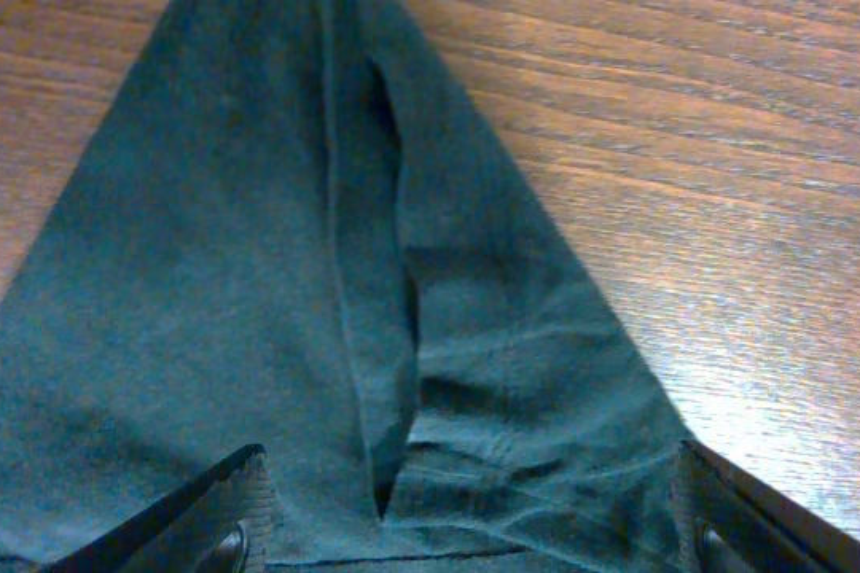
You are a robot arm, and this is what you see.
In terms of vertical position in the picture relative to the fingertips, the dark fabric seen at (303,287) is further up.
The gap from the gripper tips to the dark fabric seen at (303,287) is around 0.069 m.
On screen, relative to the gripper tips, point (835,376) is higher.
